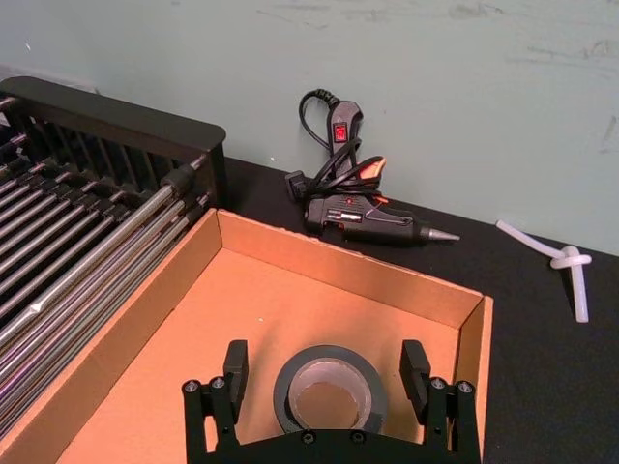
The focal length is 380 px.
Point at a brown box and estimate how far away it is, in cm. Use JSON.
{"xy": [282, 290], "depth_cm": 28.3}
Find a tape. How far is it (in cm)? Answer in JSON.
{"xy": [332, 364], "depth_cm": 21.7}
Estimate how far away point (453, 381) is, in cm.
23.5
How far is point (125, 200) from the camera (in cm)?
33.2
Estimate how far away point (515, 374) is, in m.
0.242
